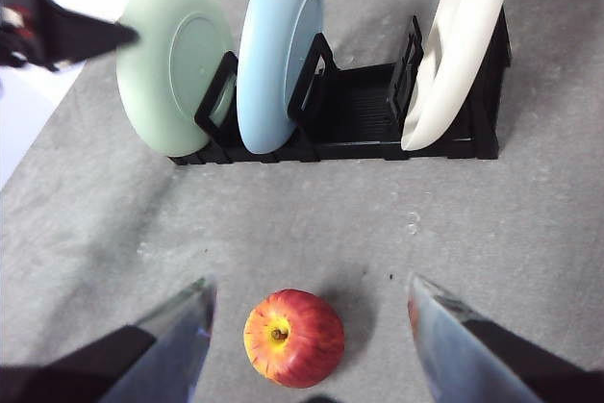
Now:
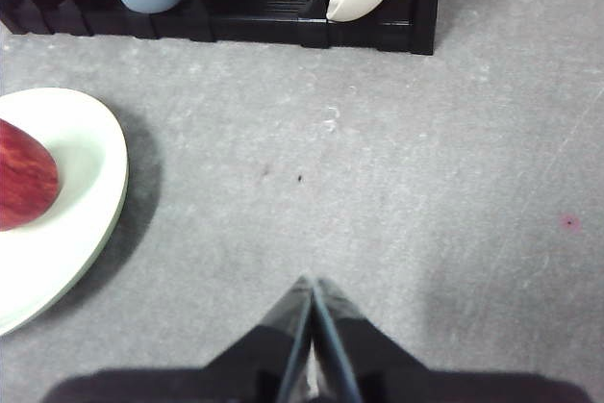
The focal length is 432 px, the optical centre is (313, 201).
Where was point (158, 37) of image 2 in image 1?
[277, 161]
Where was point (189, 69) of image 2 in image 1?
[302, 186]
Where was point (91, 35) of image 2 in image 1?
[231, 162]
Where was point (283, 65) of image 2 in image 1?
[372, 178]
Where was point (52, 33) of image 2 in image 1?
[204, 163]
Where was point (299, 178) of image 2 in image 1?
[390, 276]
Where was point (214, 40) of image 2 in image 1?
[319, 160]
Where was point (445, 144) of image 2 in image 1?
[511, 243]
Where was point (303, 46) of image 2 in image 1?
[387, 160]
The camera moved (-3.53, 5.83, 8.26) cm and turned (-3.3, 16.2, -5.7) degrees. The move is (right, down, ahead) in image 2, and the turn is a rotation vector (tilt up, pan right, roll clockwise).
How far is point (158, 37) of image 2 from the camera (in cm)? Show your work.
In image 1: (277, 161)
Lens distortion: small
Corrected for the turn = (277, 161) rotated by (3.3, -16.2, 5.7) degrees = (153, 122)
Parallax in y = 122 - 37 = 85 px
Pixels from centre = 122 - 201 = -79 px
Depth = (focal length * move down - pixels from centre * move ahead) / parallax = (432 * 5.83 - (-79) * 8.26) / 85 = (2518.56 - (-652.54)) / 85 = 3171.1 / 85 = 37.3 cm
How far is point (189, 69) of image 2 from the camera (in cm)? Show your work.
In image 1: (302, 186)
Lens distortion: small
Corrected for the turn = (302, 186) rotated by (3.3, -16.2, 5.7) degrees = (178, 152)
Parallax in y = 152 - 69 = 83 px
Pixels from centre = 152 - 201 = -49 px
Depth = (focal length * move down - pixels from centre * move ahead) / parallax = (432 * 5.83 - (-49) * 8.26) / 83 = (2518.56 - (-404.74)) / 83 = 2923.3 / 83 = 35.2 cm
